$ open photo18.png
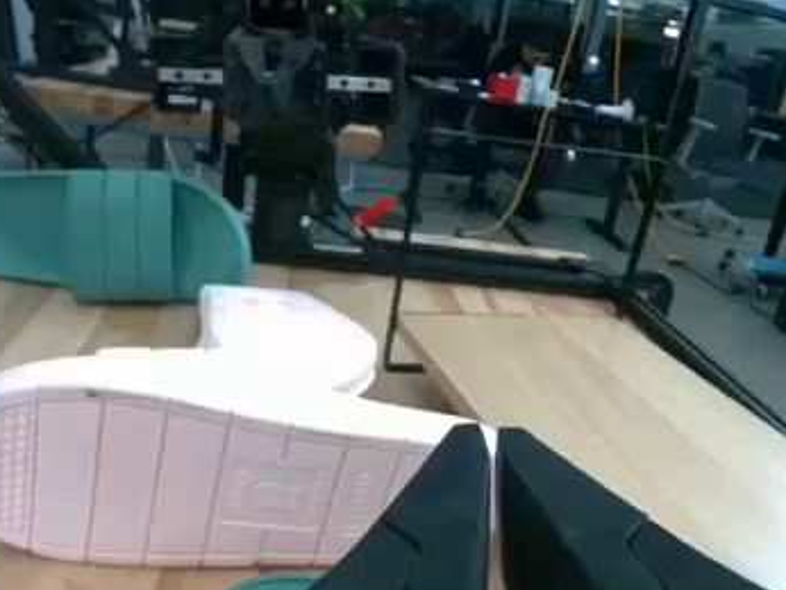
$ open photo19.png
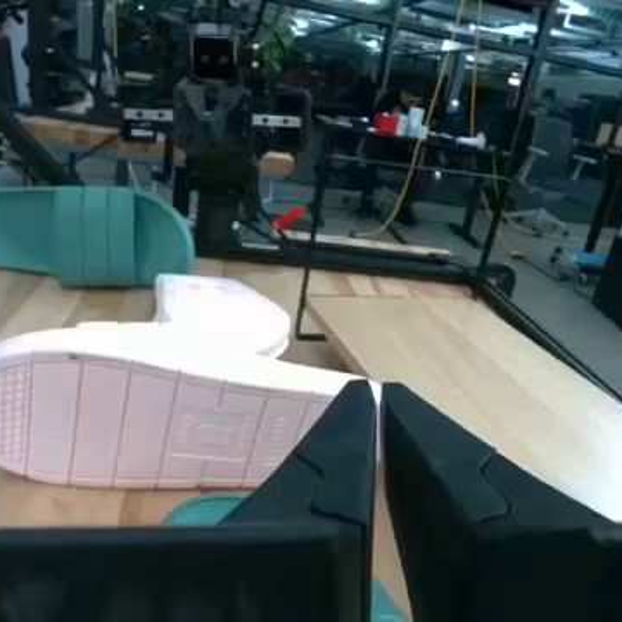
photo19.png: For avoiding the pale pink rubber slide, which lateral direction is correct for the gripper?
Right
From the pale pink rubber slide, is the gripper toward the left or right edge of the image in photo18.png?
Right
